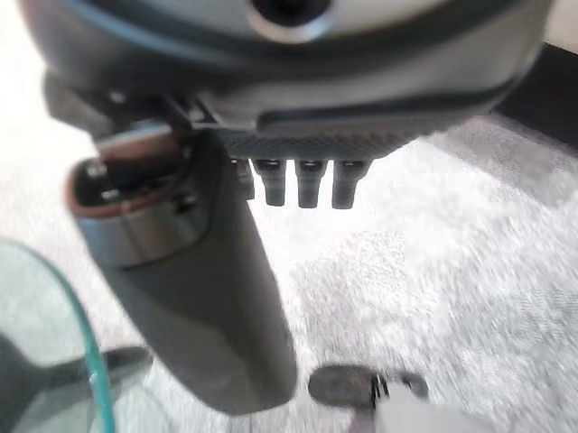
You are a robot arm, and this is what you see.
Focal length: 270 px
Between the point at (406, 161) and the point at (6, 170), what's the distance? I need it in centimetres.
111.4 cm.
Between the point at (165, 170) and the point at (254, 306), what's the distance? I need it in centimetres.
4.0 cm.
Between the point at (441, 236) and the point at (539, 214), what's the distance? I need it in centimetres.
18.0 cm.
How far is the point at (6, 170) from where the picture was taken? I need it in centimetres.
79.7 cm.
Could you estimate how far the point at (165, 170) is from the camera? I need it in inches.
2.2 in.
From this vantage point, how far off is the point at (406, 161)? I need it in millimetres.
595 mm.
